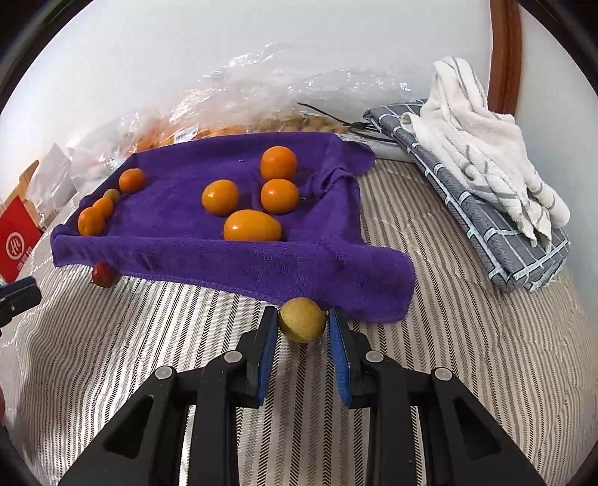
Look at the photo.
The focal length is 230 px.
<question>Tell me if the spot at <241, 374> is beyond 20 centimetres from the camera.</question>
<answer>No</answer>
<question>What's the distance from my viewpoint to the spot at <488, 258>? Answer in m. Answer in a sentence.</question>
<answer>From the viewpoint of this photo, the spot at <488, 258> is 0.148 metres away.</answer>
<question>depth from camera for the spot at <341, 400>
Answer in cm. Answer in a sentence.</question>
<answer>Along the camera's viewing axis, the spot at <341, 400> is 10.5 centimetres out.</answer>
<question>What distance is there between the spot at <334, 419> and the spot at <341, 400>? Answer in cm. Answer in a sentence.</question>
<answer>Going straight from the spot at <334, 419> to the spot at <341, 400> covers 1.1 centimetres.</answer>
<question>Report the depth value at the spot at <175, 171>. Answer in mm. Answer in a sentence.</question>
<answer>The spot at <175, 171> lies at roughly 281 millimetres from the camera.</answer>
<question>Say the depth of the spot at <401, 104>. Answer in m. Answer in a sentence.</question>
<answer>The spot at <401, 104> has a depth from the camera of 0.284 metres.</answer>
